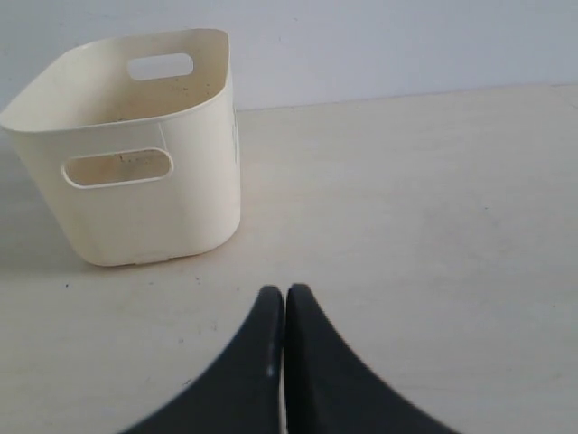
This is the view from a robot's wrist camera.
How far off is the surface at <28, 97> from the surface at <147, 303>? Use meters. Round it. 0.20 meters
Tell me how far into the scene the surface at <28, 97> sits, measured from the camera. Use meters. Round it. 0.39 meters
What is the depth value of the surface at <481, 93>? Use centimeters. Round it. 64 centimeters
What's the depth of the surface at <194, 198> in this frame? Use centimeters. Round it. 37 centimeters
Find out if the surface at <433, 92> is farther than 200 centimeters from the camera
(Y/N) N
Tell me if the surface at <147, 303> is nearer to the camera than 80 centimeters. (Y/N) Y
